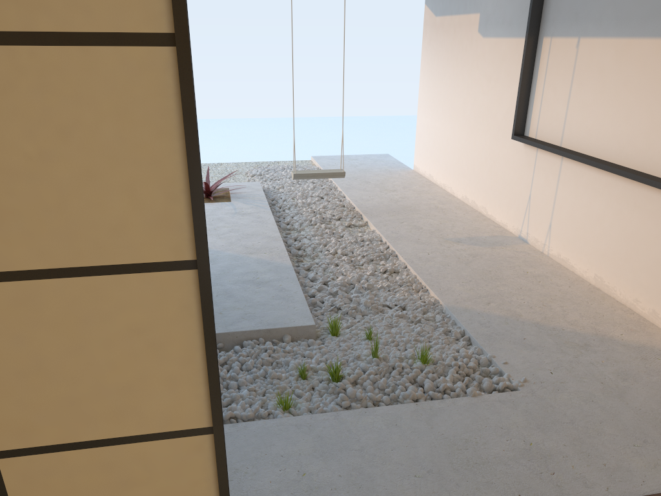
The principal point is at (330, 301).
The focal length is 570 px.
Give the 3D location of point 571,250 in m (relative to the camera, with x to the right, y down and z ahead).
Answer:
(1.67, -0.36, 3.94)

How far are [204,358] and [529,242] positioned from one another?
4.10 metres

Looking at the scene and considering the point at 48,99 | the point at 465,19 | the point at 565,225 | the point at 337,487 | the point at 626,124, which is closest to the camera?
the point at 48,99

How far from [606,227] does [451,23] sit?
3046 mm

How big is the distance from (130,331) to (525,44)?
4209mm

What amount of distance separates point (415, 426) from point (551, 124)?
271 centimetres

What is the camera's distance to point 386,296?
11.8ft

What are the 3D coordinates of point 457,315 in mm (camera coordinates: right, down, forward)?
(741, 79, 3313)

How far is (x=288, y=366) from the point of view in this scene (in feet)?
9.25

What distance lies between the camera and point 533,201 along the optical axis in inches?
172

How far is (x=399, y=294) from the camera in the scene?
3.60 metres

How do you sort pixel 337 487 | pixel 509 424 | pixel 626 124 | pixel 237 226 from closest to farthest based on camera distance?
pixel 337 487 < pixel 509 424 < pixel 626 124 < pixel 237 226

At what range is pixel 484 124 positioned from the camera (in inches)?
199

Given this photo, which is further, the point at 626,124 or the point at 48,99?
the point at 626,124

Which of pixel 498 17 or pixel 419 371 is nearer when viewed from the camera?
pixel 419 371

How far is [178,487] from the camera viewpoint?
87 centimetres

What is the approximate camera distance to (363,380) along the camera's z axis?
2670mm

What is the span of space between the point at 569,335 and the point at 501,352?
0.47m

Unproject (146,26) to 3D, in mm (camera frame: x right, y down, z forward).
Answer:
(-195, -292, 605)

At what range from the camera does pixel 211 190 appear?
5.53 meters

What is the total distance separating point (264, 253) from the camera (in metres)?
4.06

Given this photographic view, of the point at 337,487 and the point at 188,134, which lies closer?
the point at 188,134

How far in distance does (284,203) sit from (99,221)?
4995 millimetres
